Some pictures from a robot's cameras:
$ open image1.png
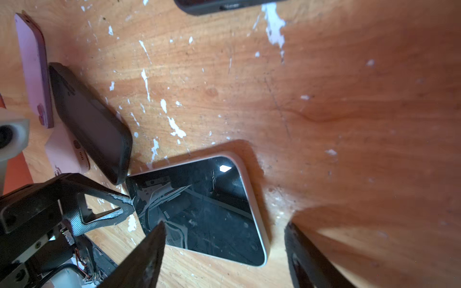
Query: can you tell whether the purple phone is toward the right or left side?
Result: left
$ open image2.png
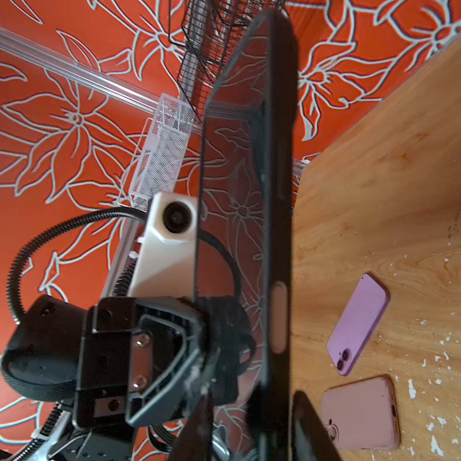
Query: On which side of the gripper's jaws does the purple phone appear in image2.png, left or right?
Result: right
